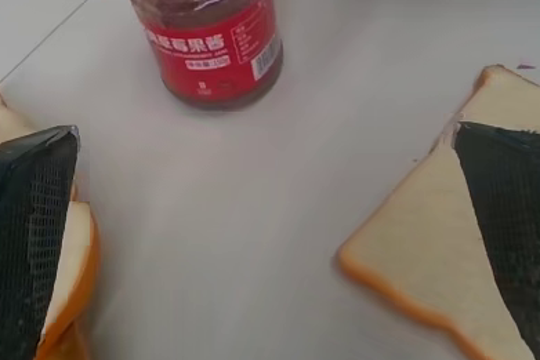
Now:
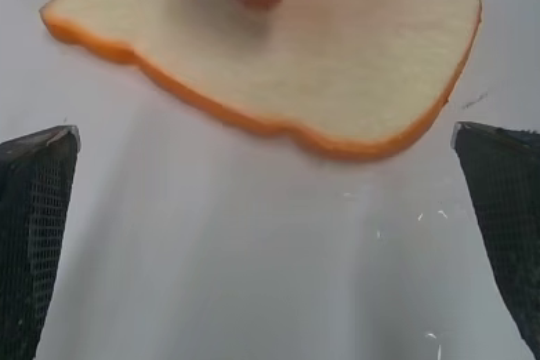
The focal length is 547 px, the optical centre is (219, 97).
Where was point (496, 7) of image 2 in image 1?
out of view
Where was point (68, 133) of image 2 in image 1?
on the gripper
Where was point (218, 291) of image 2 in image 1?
out of view
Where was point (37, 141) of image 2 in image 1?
on the gripper
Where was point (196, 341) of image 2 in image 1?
out of view
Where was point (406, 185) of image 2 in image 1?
out of view
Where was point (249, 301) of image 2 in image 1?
out of view
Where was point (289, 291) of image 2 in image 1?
out of view
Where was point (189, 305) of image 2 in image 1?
out of view
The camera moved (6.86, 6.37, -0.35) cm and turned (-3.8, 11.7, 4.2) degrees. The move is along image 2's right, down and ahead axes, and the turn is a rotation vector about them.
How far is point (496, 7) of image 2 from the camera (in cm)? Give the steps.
Same point in image 1: out of view, so can't triangulate
Depth by eye: about 20.1 cm
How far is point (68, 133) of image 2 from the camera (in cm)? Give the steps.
Same point in image 1: it moves with the camera, so can't triangulate
Depth by eye: about 10.2 cm
